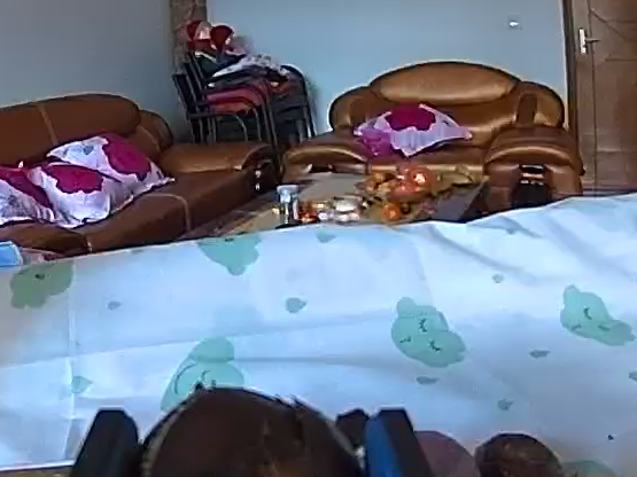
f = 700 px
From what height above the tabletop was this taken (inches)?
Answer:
7.5 in
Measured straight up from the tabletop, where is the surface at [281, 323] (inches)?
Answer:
0.6 in
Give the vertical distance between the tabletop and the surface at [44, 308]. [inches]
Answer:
1.5 in
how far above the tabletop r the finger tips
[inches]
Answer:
4.7 in
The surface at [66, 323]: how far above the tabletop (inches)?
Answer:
1.2 in
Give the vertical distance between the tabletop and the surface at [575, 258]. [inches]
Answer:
1.2 in
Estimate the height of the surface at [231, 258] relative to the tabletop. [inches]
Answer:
2.0 in
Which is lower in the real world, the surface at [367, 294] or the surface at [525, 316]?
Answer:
the surface at [525, 316]
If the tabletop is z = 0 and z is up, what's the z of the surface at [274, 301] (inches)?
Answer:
1.0 in
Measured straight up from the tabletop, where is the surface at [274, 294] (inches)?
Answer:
1.2 in
